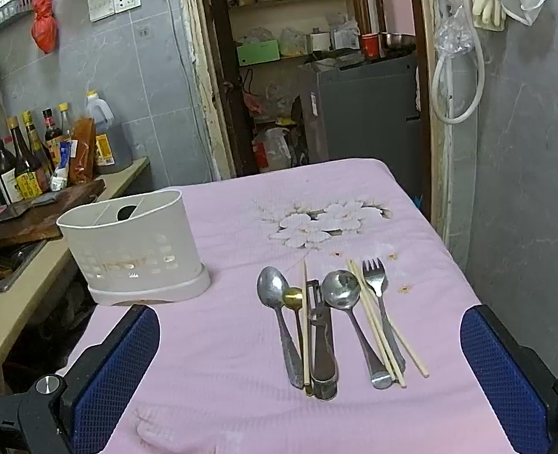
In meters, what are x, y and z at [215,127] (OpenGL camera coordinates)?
(-0.194, 0.296, -1.034)

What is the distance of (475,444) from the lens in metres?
0.203

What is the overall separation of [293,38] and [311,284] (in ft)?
6.729

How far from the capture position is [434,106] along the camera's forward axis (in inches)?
36.32

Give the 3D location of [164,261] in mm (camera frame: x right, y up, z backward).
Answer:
(-140, -43, -421)

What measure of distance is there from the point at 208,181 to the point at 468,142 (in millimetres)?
855

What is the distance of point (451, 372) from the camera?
0.895ft

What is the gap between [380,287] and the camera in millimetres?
386

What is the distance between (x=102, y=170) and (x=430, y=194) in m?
1.117

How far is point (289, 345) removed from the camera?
343mm

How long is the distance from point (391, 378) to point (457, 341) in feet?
0.251

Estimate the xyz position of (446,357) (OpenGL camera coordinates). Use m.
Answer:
(0.152, -0.123, -0.290)

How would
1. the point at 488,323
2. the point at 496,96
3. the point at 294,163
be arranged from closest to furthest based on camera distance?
the point at 488,323 < the point at 496,96 < the point at 294,163

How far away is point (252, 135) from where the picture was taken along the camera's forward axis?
77.10 inches

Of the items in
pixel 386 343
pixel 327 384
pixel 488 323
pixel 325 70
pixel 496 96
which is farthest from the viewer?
pixel 325 70

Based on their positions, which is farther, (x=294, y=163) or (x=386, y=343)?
(x=294, y=163)

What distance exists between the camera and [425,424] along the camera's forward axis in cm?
23.2

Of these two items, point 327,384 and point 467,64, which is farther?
point 467,64

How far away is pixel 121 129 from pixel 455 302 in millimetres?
976

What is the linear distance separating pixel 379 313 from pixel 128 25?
1.001 meters

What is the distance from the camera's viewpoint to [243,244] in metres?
0.538

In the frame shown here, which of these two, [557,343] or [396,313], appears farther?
[557,343]

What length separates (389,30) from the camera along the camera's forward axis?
1.735 m
